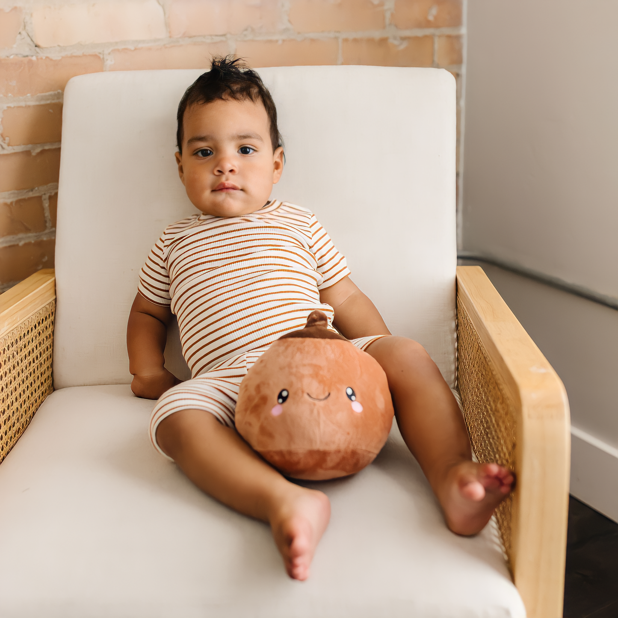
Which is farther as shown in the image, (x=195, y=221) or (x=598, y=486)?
(x=598, y=486)

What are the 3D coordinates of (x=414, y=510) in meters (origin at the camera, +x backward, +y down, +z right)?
(-0.59, 0.22, 0.11)

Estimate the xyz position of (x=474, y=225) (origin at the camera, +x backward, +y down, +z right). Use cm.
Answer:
(-135, -21, 41)

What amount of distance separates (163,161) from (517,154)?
756 millimetres

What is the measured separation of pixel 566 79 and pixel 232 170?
2.21 feet

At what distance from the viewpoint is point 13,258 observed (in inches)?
45.7

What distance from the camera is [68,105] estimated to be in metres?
1.01

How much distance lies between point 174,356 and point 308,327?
396 mm

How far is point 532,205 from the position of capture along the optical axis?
1.19m

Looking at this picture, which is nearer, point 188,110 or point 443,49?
point 188,110

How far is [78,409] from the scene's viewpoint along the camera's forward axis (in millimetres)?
858

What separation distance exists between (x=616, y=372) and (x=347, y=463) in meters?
0.72

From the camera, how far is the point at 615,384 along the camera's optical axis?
1074mm

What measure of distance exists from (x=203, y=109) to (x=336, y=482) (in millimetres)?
629

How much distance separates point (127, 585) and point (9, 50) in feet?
3.41

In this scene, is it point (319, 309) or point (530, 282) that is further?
point (530, 282)

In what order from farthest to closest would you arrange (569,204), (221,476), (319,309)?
(569,204), (319,309), (221,476)

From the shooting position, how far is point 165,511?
1.99 ft

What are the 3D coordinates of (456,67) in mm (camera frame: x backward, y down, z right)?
(-1260, -554, 337)

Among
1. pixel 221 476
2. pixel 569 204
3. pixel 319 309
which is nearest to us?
pixel 221 476

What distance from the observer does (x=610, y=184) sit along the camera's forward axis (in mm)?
1005

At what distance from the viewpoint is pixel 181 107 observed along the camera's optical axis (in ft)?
3.14

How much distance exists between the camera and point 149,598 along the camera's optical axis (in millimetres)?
513
